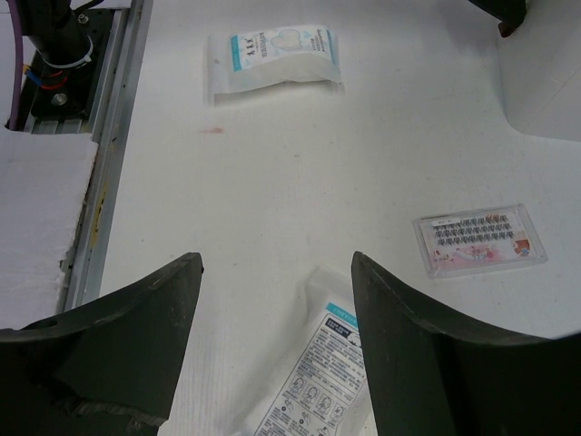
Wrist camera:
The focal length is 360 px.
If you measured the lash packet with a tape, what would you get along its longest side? 0.125 meters
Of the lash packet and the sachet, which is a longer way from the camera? the lash packet
